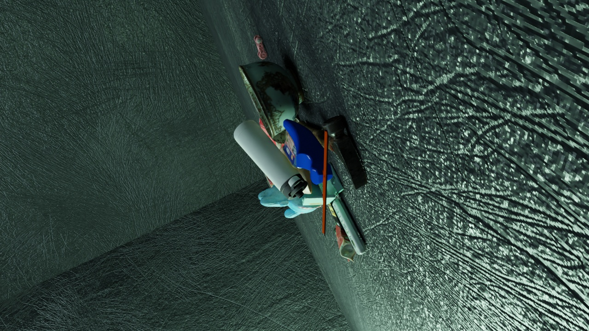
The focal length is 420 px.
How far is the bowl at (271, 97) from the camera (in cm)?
85.8
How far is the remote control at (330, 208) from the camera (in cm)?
109.9
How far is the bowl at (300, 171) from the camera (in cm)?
111.2
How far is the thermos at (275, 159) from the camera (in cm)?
101.3
